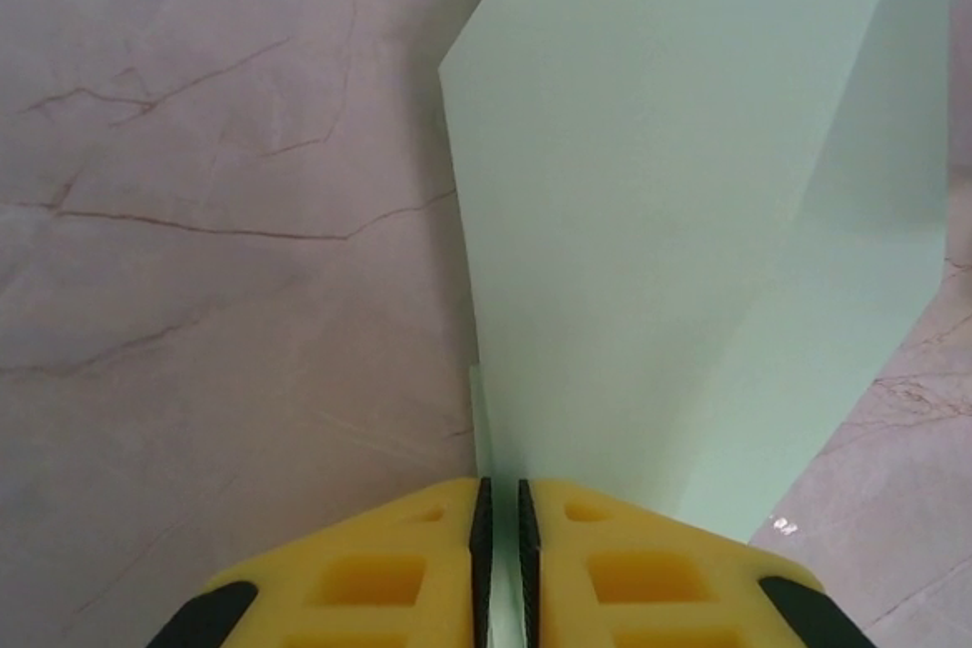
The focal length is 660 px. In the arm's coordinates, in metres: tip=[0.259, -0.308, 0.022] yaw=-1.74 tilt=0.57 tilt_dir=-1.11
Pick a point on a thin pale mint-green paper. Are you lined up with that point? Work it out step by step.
Thin pale mint-green paper: pixel (696, 74)
Going straight down, the gripper lands at: (499, 505)
Offset right in the image ≈ 0.032 m
Offset up in the image ≈ 0.062 m
Image right, in the arm's axes = (cos(yaw), sin(yaw)) = (cos(-1.74), sin(-1.74)) = (-0.168, -0.986)
Image up, in the arm's axes = (-sin(yaw), cos(yaw)) = (0.986, -0.168)
Move = offset right × image right + offset up × image up = 0.032 × (-0.168, -0.986) + 0.062 × (0.986, -0.168) = (0.056, -0.042) m
New position = tip + move = (0.259, -0.308) + (0.056, -0.042) = (0.315, -0.350) m
Length of the move = √(0.056² + (-0.042)²) = 0.070 m
Lined up (within 0.02 m)? 0.070 ≥ 0.02, so no
